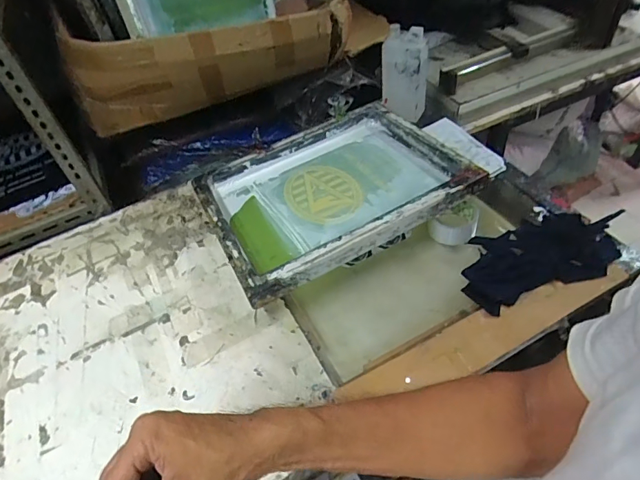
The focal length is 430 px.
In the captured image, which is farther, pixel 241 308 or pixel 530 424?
pixel 241 308

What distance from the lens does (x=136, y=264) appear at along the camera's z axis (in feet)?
2.88

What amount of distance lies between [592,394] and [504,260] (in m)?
0.47

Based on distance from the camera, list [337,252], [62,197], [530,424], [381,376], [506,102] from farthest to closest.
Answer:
[506,102] → [62,197] → [337,252] → [381,376] → [530,424]

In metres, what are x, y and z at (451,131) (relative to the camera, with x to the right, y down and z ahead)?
(0.308, -0.253, 1.005)

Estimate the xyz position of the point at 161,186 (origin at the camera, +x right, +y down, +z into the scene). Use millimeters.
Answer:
(-467, -158, 1275)

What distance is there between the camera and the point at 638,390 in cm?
23.6

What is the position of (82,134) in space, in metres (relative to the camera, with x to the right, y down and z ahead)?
(-0.614, -0.272, 1.123)

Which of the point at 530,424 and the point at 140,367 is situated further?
the point at 140,367

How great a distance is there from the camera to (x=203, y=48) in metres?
0.87

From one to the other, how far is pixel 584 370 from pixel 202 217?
2.549 ft

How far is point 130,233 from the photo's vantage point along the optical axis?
93.6cm

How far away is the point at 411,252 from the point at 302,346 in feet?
0.95

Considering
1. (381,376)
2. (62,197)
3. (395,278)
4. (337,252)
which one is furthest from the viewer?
(62,197)

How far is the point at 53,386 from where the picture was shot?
729mm

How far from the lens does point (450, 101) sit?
3.668 ft

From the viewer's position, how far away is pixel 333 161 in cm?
96.7

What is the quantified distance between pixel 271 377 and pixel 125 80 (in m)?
0.68

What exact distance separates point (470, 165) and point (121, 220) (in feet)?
2.47

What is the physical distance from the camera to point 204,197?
882 millimetres

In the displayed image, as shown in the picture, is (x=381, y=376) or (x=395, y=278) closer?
(x=381, y=376)

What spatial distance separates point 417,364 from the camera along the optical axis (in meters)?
0.67

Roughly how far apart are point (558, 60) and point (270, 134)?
817mm
